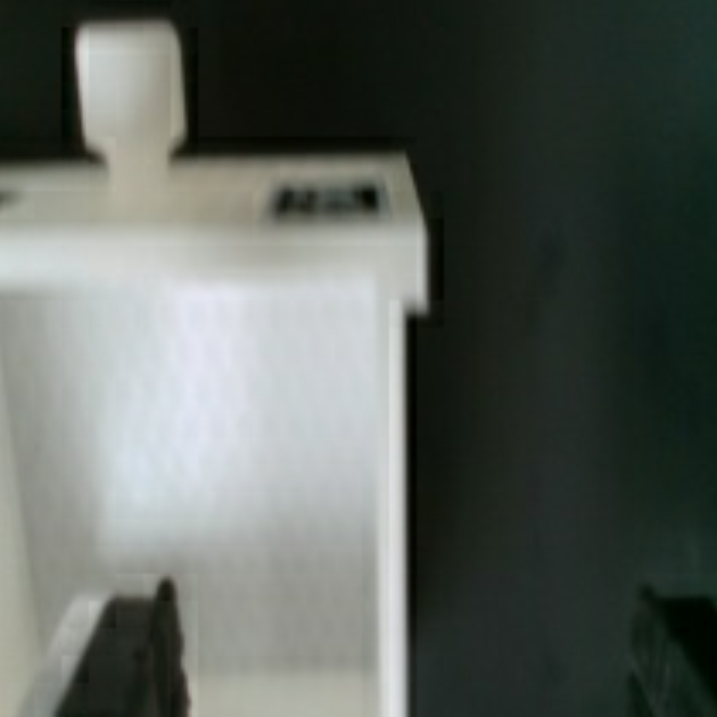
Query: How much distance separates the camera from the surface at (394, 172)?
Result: 119 millimetres
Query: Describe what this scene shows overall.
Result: A white, open, drawer-like container with a knob on its front edge sits on the left against a dark surface. The dark fingers of a gripper reach in from the bottom of the view, and the picture is rather blurry.
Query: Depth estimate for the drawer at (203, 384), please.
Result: 139 millimetres
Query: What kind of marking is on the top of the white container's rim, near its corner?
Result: A blurry black-and-white printed tag
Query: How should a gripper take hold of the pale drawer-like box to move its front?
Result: Grip the knob that sticks out from its front edge and pull or push gently in a straight line.
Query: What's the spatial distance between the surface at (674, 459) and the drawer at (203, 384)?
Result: 122 millimetres
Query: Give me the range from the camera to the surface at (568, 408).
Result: 137 millimetres
